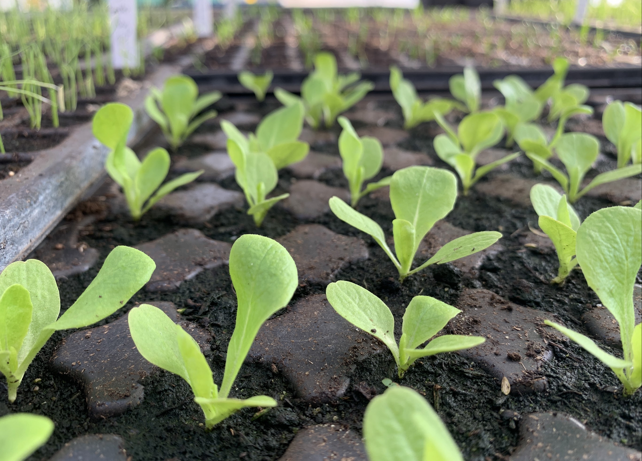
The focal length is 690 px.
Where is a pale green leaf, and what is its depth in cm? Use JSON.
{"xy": [255, 294], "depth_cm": 17.5}
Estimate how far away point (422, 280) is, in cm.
23.1
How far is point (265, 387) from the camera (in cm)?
18.6
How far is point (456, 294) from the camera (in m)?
0.22
